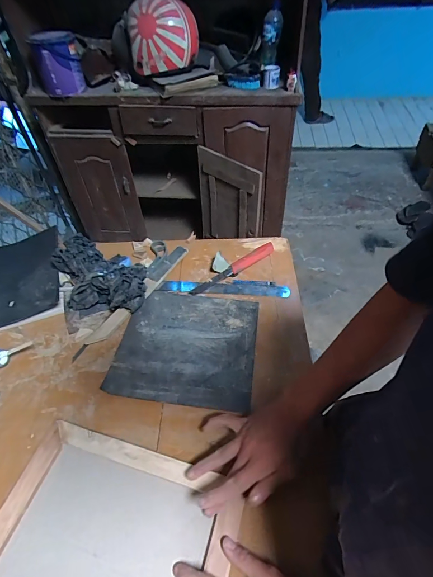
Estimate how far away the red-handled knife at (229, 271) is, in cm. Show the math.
Opposite edges: (191, 294), (273, 246)
Real size across the view ≈ 20.5 cm
Size in the image = √((273 - 191)² + (294 - 246)²) = 95 px
Focal length ≈ 330 px
Depth = focal length · real size / size in the image = 330 · 20.5 / 95 = 71.2 cm
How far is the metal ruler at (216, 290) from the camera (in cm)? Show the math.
Opposite edges: (162, 283), (290, 290)
Real size across the view ≈ 26.7 cm
Size in the image = √((290 - 162)² + (290 - 283)²) = 128 px
Depth = focal length · real size / size in the image = 330 · 26.7 / 128 = 68.8 cm
